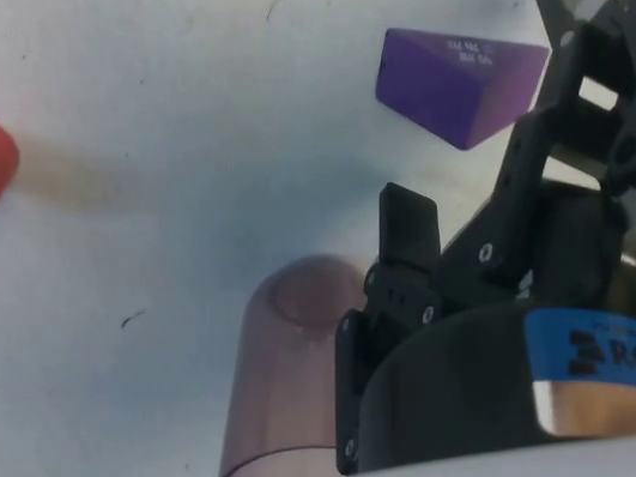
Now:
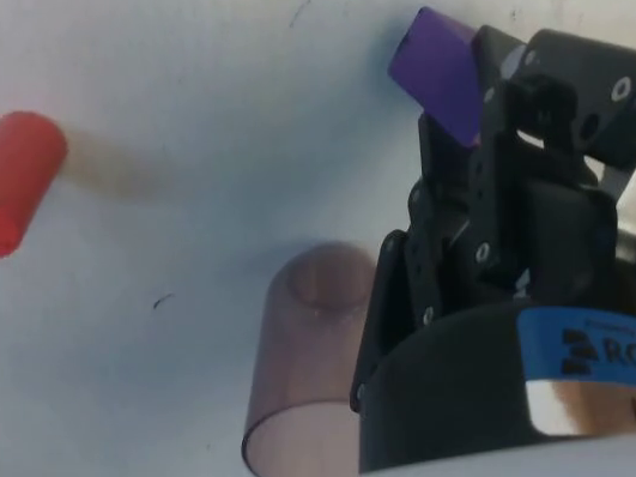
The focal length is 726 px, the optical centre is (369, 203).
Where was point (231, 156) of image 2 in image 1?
[204, 163]
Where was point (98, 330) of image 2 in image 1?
[64, 351]
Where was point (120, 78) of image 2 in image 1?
[75, 79]
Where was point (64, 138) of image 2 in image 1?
[15, 145]
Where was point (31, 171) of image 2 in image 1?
out of view
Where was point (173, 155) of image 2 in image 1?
[138, 163]
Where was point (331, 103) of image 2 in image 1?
[313, 105]
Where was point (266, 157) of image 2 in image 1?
[242, 164]
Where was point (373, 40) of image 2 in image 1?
[359, 34]
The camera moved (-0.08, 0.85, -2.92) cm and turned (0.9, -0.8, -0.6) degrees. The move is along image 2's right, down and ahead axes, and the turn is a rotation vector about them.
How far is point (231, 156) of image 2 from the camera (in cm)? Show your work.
Match in image 1: (204, 163)
Lens distortion: small
With the camera's turn undone = (204, 163) rotated by (-0.9, 0.8, 0.6) degrees = (215, 173)
Shift in y = 173 - 156 = 17 px
Pixels from centre = 173 - 203 = -30 px
Depth = (focal length * move down - pixels from centre * move ahead) / shift = (726 * 0.85 - (-30) * (-2.92)) / 17 = (617.1 - 87.6) / 17 = 529.5 / 17 = 31.1 cm
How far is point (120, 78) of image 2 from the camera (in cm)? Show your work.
Match in image 1: (75, 79)
Lens distortion: small
With the camera's turn undone = (75, 79) rotated by (-0.9, 0.8, 0.6) degrees = (89, 88)
Shift in x = 89 - 120 = -31 px
Pixels from centre = 89 - 369 = -280 px
Depth = (focal length * move right - pixels from centre * move ahead) / shift = (726 * (-0.08) - (-280) * (-2.92)) / (-31) = (-58.08 - 817.6) / (-31) = -875.68 / (-31) = 28.2 cm
